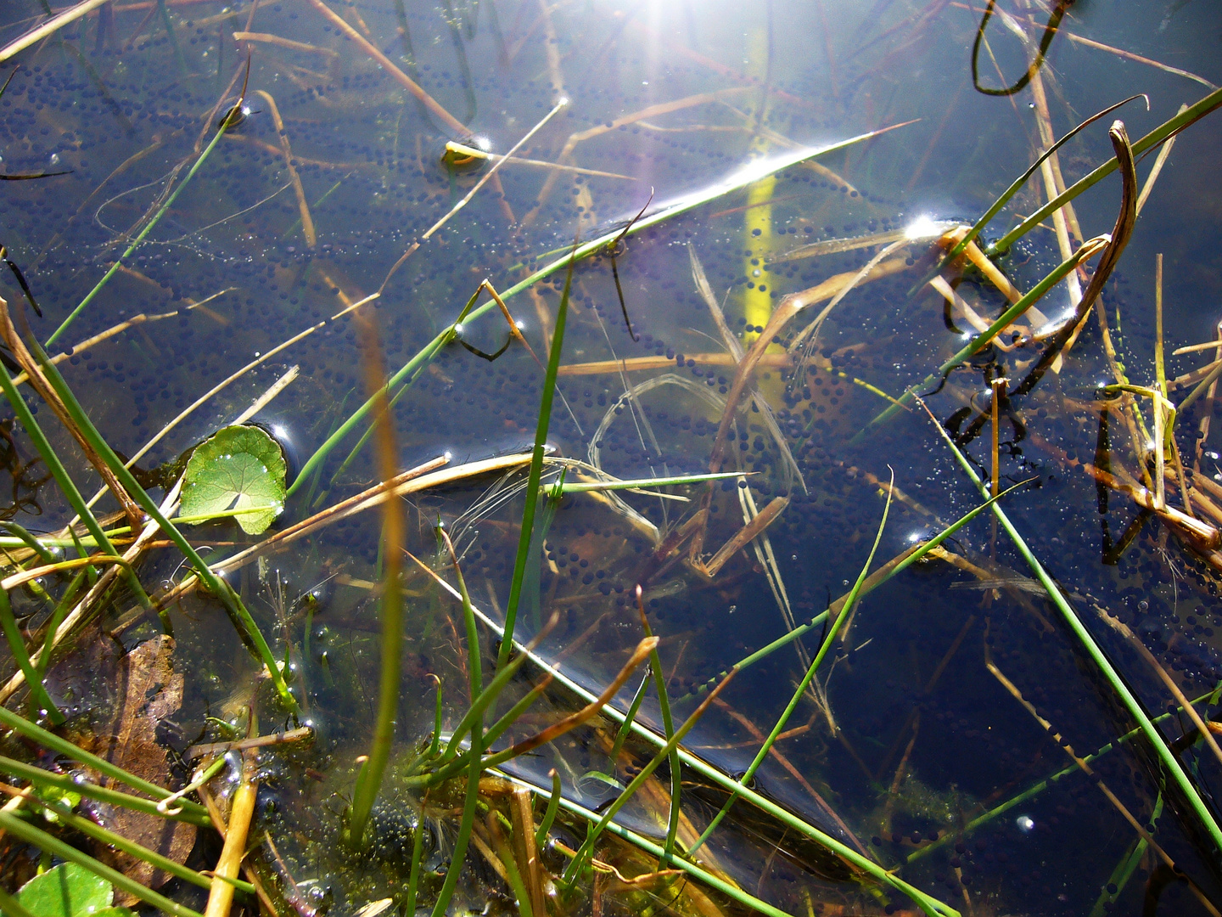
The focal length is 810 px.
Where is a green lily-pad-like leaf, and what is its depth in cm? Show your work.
Pixel: (236, 477)
Opposite edges: (186, 478), (283, 477)
Apparent size = √((283 - 186)² + (478 - 477)²) = 97 px
Actual size ≈ 2.9 cm
Depth = focal length · actual size / apparent size = 810 · 2.9 / 97 = 24.2 cm
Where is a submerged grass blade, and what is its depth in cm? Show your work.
Pixel: (577, 255)
Opposite edges: (288, 489), (910, 122)
Apparent size = √((910 - 288)² + (489 - 122)²) = 722 px
Actual size ≈ 24.0 cm
Depth = focal length · actual size / apparent size = 810 · 24.0 / 722 = 26.9 cm
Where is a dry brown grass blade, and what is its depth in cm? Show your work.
Pixel: (666, 363)
Opposite edges: (558, 368), (791, 358)
Apparent size = √((791 - 558)² + (368 - 358)²) = 233 px
Actual size ≈ 7.4 cm
Depth = focal length · actual size / apparent size = 810 · 7.4 / 233 = 25.7 cm
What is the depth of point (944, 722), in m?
0.21
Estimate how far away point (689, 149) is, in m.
0.29
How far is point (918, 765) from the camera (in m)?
0.21
